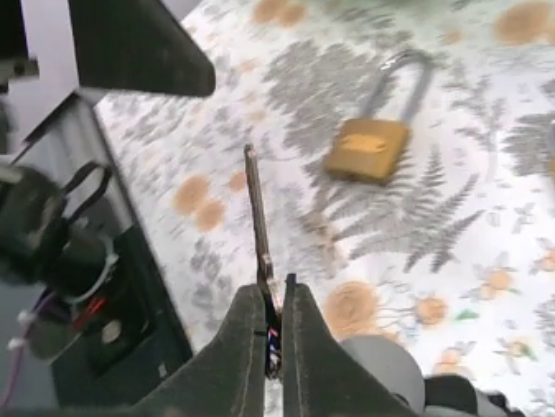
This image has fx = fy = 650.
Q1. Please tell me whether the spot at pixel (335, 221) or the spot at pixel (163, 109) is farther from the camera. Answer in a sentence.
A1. The spot at pixel (163, 109) sits farther back.

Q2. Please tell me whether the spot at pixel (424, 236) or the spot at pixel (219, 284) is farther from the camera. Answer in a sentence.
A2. The spot at pixel (219, 284) sits farther back.

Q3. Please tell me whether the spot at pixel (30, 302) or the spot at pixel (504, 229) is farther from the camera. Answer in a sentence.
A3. The spot at pixel (30, 302) sits farther back.

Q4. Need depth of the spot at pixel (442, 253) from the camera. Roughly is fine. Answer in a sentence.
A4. It's 0.40 m away.

